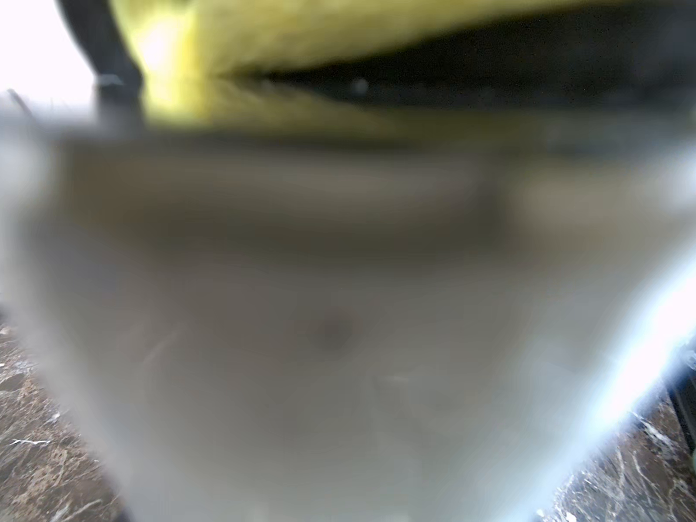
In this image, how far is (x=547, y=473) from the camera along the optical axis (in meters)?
0.208

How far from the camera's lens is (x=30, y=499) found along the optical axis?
0.534 ft

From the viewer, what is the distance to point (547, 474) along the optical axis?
8.18 inches

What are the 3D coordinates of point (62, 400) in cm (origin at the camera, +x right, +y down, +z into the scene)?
(-22.6, 10.3, 20.9)

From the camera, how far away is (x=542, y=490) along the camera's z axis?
209 millimetres

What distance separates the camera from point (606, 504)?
21.9cm

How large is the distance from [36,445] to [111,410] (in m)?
0.078

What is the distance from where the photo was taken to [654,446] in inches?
10.17

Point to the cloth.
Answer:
[268, 31]

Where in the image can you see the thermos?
(314,338)

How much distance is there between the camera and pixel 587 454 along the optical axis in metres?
0.240

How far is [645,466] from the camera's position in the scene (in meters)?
0.245

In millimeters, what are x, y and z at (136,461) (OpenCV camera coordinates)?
(-123, 109, 158)

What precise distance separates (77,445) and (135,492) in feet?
0.253
